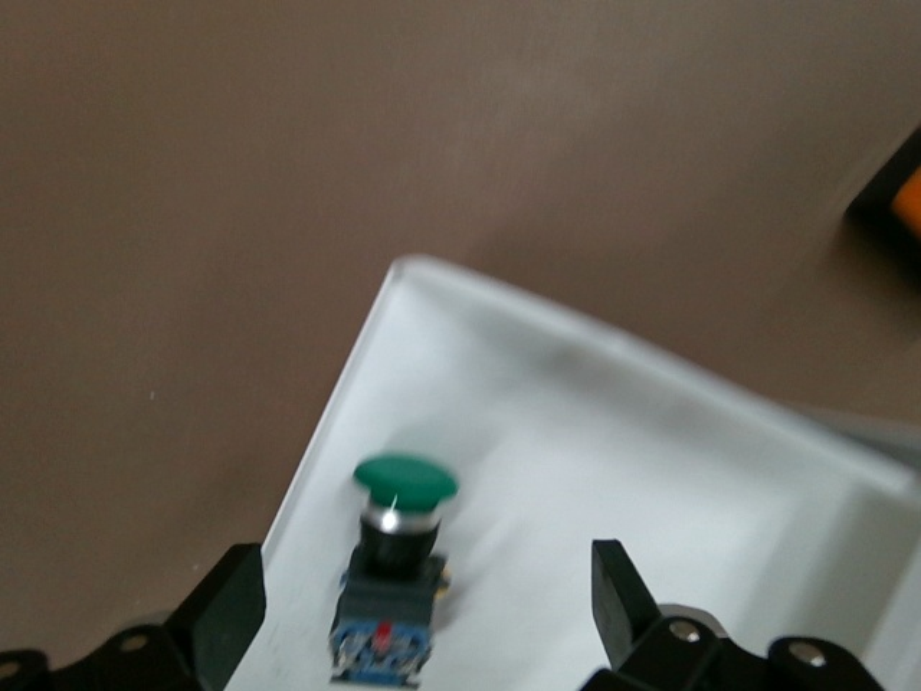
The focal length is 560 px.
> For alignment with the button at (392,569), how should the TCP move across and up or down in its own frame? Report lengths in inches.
left by 0.9 inches; down by 2.2 inches
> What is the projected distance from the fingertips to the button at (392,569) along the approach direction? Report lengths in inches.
3.7 inches
